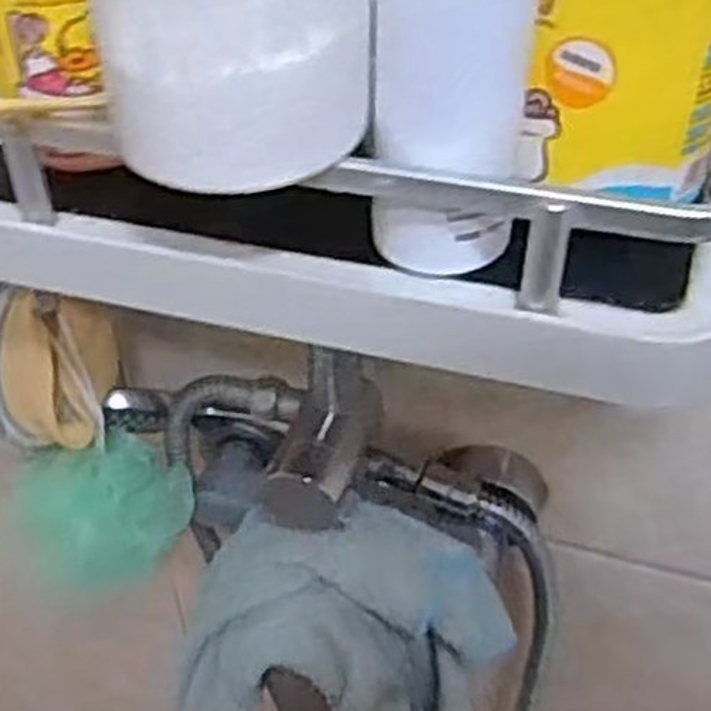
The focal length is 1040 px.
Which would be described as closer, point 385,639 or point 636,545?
point 385,639

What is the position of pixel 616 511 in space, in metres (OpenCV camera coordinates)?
(0.137, 0.084, 0.564)

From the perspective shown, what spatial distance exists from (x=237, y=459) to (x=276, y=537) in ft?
0.362

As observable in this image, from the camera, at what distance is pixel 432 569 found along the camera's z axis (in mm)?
496

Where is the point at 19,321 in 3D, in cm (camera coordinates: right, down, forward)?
(-15.5, -1.6, 47.1)

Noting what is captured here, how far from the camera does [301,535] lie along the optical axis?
0.483m

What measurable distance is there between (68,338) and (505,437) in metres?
0.235

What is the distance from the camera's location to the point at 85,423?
19.88 inches

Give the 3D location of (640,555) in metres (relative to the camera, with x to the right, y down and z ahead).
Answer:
(0.153, 0.109, 0.575)

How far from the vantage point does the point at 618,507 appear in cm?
56.2

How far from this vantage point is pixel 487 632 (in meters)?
0.513

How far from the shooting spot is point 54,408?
0.485 metres

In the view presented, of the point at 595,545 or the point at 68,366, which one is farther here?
the point at 595,545

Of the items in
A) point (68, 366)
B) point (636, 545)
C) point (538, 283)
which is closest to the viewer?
point (538, 283)

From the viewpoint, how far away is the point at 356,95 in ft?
1.071

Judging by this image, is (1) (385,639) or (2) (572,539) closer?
(1) (385,639)

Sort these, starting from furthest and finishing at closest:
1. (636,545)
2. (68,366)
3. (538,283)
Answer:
(636,545) → (68,366) → (538,283)

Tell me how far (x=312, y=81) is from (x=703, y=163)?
0.142m

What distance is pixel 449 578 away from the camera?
0.500 meters

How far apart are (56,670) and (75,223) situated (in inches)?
27.34

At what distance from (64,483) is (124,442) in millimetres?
39

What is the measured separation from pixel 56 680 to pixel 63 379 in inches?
22.70

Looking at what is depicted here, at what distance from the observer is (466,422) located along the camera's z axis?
56.8cm
